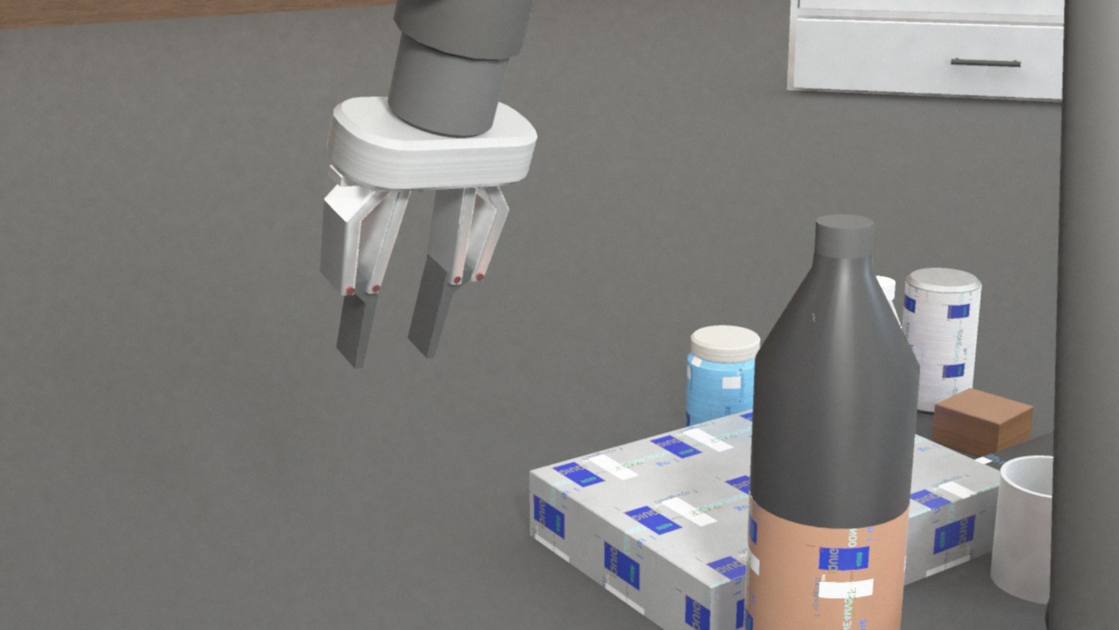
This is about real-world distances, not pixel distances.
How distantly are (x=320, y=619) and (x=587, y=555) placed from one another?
0.629 ft

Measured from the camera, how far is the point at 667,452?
1.12 meters

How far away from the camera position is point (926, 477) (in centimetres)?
107.6

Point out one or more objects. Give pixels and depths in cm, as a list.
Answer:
- box (981, 422): 123.3 cm
- can (941, 331): 130.2 cm

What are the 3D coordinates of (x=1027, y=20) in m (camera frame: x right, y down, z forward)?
(0.890, -0.560, 2.796)

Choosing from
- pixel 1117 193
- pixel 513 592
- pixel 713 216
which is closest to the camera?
pixel 1117 193

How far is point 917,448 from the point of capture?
112.6 centimetres

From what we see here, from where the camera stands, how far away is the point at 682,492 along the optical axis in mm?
1054

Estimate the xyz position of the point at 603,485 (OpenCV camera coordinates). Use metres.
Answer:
(0.032, 0.124, 1.066)

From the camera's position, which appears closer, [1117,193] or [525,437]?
[1117,193]

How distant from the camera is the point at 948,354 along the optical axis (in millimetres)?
1308

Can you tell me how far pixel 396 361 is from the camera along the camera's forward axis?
1.47m

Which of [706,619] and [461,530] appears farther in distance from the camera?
[461,530]

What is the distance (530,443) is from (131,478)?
33.4 cm

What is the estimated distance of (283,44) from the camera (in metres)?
3.62

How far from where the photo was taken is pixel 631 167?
2.30 m

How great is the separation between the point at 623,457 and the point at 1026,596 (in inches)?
11.96

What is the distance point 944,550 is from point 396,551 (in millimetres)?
396
